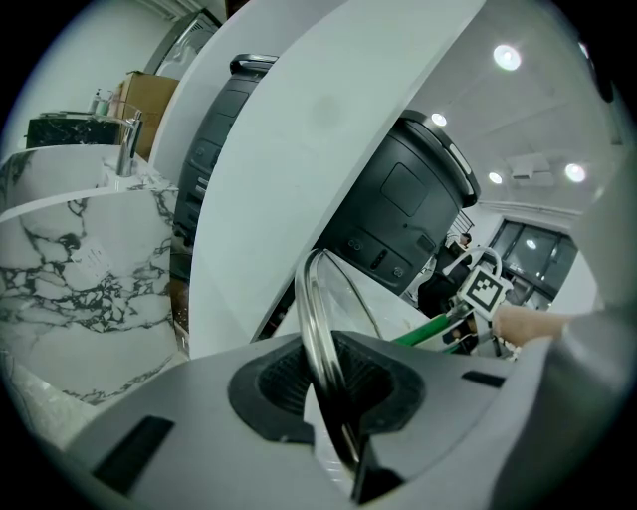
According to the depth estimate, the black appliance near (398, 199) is 448 millimetres from the camera.
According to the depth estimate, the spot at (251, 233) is 233 millimetres from the camera.
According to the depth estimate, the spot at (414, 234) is 498 millimetres from the camera.
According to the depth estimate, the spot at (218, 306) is 301 millimetres from the camera.
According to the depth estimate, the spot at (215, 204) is 228 millimetres from the camera.
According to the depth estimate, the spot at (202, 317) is 330 millimetres from the camera.
